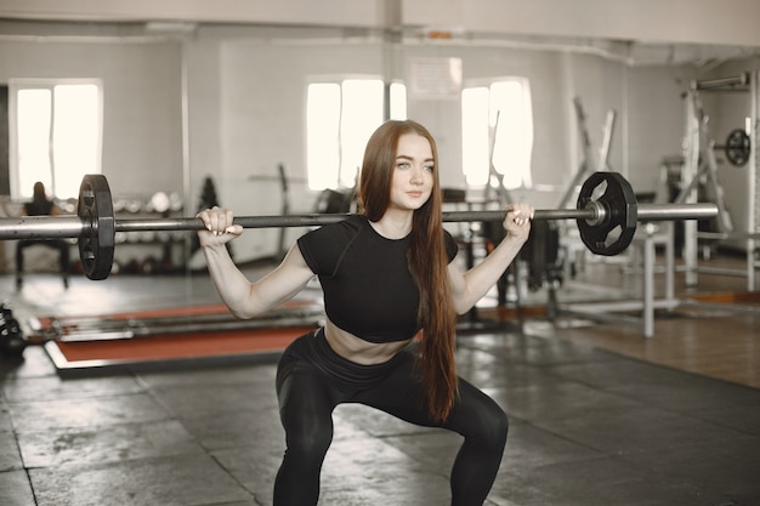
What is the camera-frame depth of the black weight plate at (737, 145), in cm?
739.5
